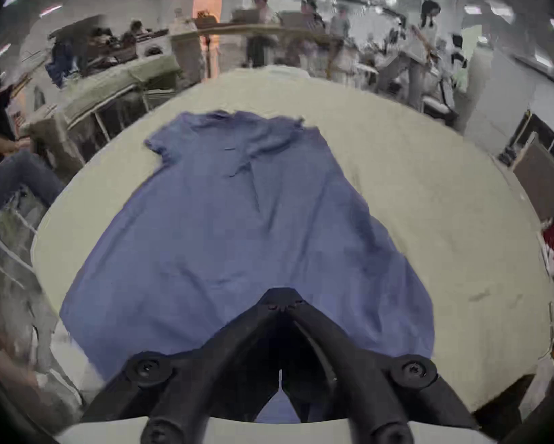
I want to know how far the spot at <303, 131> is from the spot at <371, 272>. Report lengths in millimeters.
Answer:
316 mm
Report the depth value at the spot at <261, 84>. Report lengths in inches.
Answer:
22.5 in
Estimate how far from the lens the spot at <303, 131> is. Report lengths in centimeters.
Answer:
38.5 cm
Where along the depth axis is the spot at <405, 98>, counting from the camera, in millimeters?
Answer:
2458 mm
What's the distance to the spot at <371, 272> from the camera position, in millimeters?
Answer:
219 mm
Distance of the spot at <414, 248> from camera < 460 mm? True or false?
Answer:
true
